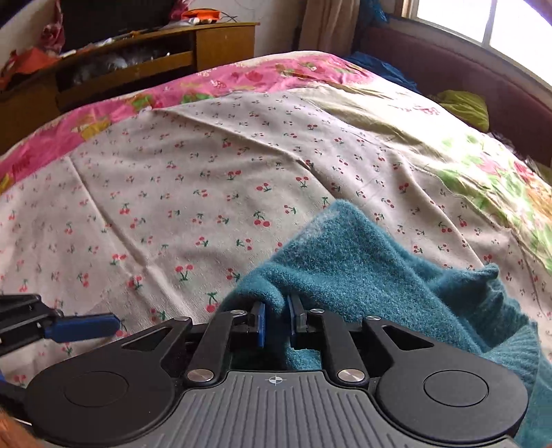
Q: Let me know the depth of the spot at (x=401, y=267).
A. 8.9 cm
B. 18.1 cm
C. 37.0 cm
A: B
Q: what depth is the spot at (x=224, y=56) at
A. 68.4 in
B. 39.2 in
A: B
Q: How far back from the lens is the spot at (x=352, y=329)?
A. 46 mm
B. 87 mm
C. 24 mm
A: B
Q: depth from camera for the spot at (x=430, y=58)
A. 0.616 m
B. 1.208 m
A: B
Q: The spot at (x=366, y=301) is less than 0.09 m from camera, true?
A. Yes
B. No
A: B
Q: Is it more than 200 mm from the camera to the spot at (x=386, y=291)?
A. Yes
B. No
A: B
